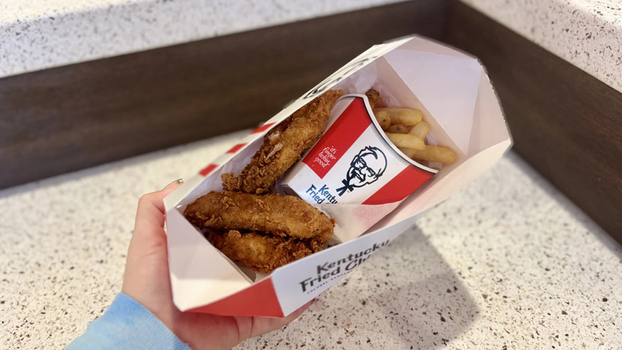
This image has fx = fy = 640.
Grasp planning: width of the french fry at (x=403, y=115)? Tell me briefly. Around 0.009 metres, I'd say.
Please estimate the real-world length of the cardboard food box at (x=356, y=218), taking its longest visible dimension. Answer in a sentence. I'd put the cardboard food box at (x=356, y=218) at 0.226 metres.
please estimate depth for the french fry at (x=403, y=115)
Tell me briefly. 0.387 metres, roughly.
